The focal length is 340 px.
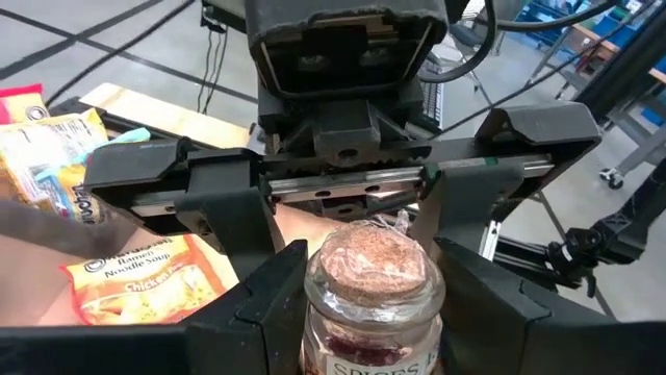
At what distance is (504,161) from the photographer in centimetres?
13.2

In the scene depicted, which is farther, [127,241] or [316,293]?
[127,241]

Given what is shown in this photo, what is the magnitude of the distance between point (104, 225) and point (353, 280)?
40.0 centimetres

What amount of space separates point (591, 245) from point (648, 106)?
12.547 ft

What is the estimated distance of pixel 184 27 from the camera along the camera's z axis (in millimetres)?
2737

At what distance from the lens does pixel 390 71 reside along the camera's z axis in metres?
0.113

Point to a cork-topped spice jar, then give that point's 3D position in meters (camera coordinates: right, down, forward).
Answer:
(366, 286), at (0.008, 0.024, 0.084)

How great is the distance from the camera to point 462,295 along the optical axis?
0.082 metres

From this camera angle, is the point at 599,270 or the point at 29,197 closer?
the point at 29,197

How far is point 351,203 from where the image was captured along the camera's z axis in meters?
0.153

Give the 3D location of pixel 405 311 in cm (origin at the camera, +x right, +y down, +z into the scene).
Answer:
(1.7, 2.9, 8.2)

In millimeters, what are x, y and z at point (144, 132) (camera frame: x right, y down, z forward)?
(-228, -69, 398)

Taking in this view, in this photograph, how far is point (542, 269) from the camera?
664mm

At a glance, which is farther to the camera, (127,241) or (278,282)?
(127,241)

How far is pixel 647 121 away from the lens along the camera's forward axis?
3266 mm

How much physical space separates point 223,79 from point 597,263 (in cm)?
236.8

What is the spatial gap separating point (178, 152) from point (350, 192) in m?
0.066

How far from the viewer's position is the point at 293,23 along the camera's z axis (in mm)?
83
